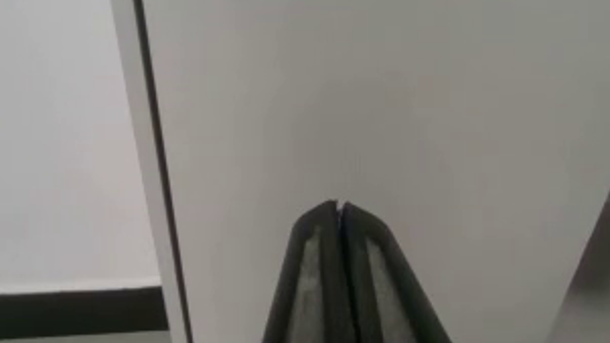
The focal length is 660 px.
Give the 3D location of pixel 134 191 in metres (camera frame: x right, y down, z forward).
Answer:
(-0.166, 0.020, 0.646)

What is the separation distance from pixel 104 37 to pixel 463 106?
1.147ft

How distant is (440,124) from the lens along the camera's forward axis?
0.318 meters

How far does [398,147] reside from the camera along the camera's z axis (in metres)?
0.322

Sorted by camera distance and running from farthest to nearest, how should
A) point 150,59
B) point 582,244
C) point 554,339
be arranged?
point 554,339
point 582,244
point 150,59

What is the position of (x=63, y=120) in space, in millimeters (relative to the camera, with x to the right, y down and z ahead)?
(-216, -45, 599)

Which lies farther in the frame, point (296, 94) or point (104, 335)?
point (104, 335)

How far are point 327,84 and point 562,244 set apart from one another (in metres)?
0.178

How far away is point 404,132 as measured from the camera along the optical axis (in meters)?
0.318

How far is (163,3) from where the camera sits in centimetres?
26.4

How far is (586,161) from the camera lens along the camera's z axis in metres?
0.346

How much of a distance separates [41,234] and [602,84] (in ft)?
1.787

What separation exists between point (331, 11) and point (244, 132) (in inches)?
2.57

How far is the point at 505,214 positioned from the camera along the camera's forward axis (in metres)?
0.359

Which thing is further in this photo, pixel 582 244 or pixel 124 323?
pixel 124 323

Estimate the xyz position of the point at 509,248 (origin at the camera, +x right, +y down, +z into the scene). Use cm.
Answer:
(11.4, 4.3, 37.6)

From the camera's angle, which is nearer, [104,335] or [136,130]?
[136,130]

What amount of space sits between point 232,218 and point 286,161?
0.136 ft

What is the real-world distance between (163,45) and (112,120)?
35.1 cm

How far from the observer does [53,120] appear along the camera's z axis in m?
0.598

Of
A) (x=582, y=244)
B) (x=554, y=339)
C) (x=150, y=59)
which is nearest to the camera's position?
(x=150, y=59)

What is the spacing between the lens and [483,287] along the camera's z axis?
0.391m

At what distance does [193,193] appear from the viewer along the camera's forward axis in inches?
12.50
